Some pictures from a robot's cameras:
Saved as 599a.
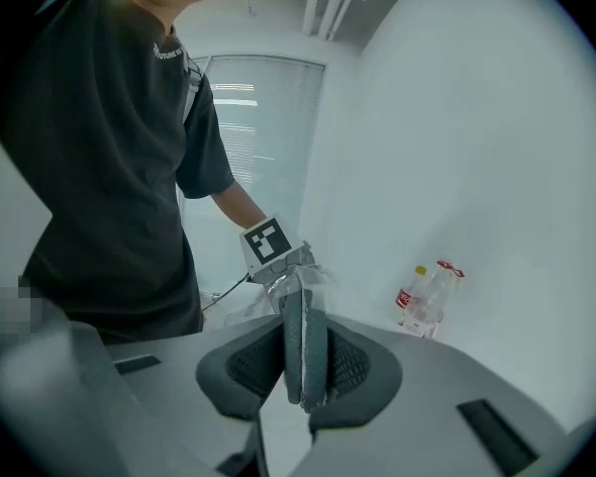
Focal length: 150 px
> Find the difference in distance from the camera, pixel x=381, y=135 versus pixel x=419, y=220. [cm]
19.8 centimeters
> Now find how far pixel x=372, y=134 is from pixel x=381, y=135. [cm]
8.8 centimeters
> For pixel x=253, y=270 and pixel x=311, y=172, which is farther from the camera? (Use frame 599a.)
pixel x=311, y=172
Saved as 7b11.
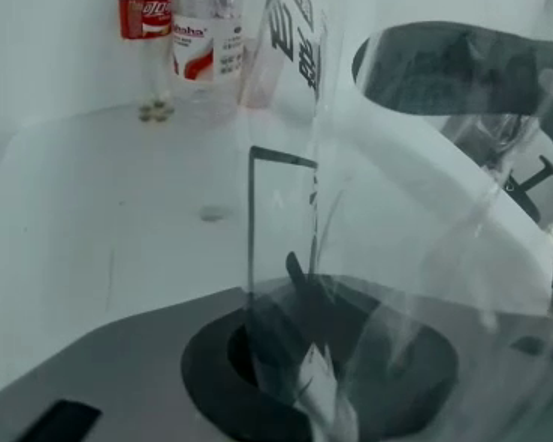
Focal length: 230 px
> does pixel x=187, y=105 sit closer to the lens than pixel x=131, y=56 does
no
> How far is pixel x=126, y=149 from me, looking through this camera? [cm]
25.6 centimeters
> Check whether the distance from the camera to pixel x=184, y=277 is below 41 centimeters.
yes
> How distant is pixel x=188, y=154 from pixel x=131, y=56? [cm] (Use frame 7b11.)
14.5 centimeters
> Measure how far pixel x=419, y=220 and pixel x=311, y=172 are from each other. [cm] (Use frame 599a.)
101.0 centimeters
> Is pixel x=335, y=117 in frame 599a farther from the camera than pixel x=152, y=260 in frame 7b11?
yes
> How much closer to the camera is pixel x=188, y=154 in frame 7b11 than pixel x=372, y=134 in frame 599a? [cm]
38.4 centimeters
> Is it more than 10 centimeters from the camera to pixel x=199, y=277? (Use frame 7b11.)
yes
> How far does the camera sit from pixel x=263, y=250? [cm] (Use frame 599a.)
21.0 centimeters
